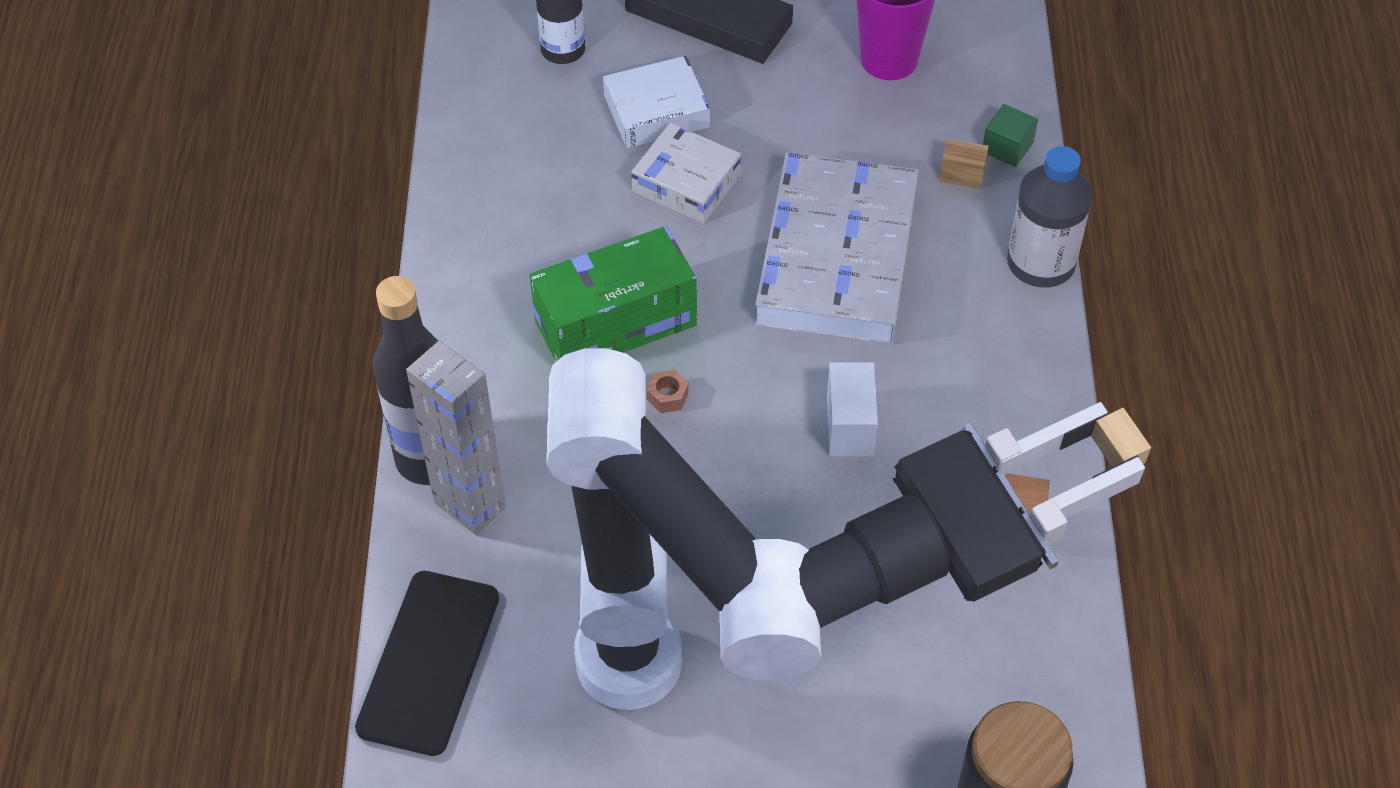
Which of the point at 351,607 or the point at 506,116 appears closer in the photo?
the point at 506,116

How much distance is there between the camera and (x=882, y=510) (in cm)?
135.5

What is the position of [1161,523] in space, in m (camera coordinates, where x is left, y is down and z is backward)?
(-0.589, 0.165, -2.626)

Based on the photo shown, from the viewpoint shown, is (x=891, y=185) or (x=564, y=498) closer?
(x=564, y=498)

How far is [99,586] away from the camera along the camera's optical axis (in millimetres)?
2579

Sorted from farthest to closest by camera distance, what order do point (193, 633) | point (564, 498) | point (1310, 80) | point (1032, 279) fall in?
point (1310, 80) → point (193, 633) → point (1032, 279) → point (564, 498)

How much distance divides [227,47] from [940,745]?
6.306ft

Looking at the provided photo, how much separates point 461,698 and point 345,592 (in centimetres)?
97.6

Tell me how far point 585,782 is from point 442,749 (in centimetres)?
11.5

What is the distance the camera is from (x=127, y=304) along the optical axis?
2.833m

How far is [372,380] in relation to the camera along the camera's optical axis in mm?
2758

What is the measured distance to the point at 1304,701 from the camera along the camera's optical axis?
2482mm

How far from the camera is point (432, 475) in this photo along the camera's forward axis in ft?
5.578

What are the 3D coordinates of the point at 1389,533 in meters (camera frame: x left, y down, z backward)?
(-0.877, 0.177, -2.616)

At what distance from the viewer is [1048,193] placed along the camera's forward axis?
5.862ft

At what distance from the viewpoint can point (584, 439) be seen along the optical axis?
1.323 metres

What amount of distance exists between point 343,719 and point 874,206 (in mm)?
1003
